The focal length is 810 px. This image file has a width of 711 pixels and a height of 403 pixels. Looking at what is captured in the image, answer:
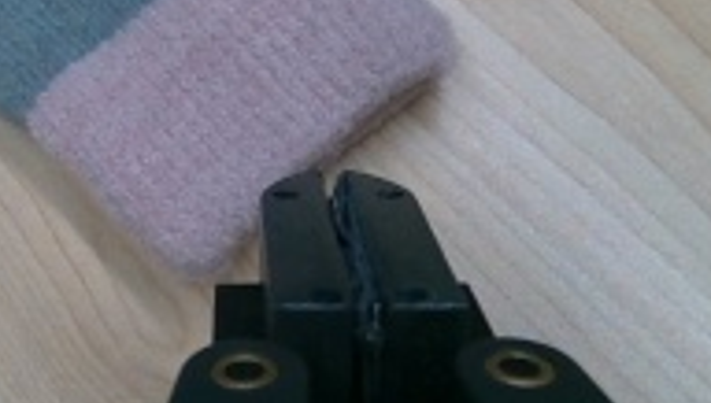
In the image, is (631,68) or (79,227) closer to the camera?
(79,227)

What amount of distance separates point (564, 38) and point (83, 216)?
0.114m

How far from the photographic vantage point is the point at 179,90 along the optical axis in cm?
16.6

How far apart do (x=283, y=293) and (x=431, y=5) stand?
0.110 meters

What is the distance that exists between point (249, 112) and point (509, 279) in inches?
2.48

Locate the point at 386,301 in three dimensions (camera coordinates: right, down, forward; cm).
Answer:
(0.3, 1.0, 8.1)

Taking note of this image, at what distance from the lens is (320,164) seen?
6.69 inches

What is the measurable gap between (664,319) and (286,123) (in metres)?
0.085

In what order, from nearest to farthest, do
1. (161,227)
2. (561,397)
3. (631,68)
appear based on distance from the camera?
1. (561,397)
2. (161,227)
3. (631,68)

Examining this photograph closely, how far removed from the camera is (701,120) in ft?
0.604

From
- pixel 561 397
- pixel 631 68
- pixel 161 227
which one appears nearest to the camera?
pixel 561 397

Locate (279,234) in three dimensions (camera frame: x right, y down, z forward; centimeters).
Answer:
(-0.9, 0.4, 9.7)

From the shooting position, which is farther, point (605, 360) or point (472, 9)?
point (472, 9)

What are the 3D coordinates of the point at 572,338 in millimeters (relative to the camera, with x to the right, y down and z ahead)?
(42, 27, 167)

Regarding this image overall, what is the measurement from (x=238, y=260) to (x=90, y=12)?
0.226ft

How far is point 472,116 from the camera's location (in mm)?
180

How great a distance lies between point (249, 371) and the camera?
0.074 meters

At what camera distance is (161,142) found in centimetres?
16.5

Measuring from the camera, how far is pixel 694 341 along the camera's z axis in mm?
169

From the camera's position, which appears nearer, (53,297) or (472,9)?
(53,297)

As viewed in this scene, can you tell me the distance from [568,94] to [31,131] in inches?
4.62

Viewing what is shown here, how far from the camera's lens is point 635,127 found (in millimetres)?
182

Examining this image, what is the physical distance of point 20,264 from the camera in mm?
162
